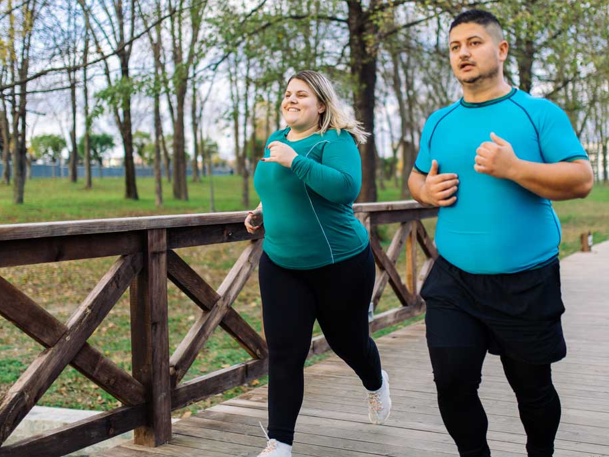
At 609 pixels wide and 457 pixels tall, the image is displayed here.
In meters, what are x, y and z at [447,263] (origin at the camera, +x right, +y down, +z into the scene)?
(0.53, 0.13, 2.70)

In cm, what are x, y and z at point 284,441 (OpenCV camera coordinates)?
(-9, 92, 319)

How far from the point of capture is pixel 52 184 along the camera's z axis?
37415mm

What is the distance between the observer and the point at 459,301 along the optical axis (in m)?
2.61

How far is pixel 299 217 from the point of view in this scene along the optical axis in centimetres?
326

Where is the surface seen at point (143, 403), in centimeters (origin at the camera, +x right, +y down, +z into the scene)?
(-80, 87, 370)

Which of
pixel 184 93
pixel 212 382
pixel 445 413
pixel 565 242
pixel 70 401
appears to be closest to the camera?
pixel 445 413

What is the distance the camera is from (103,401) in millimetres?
6142

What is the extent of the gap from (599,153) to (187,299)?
2375 inches

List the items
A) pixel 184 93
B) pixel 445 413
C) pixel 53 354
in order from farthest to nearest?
pixel 184 93
pixel 53 354
pixel 445 413

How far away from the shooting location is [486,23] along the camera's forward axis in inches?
103

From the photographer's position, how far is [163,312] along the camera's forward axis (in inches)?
149

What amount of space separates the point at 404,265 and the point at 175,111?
64.4 ft

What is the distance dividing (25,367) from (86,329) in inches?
155

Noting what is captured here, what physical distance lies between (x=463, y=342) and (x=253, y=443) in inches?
59.9

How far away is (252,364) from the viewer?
15.3 feet

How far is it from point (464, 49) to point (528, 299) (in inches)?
36.2

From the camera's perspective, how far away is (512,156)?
2.41 metres

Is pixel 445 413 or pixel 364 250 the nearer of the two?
pixel 445 413

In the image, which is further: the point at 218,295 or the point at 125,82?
the point at 125,82

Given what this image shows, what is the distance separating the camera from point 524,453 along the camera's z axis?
3.42 meters

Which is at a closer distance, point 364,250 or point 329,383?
point 364,250

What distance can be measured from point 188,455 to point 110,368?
0.56m
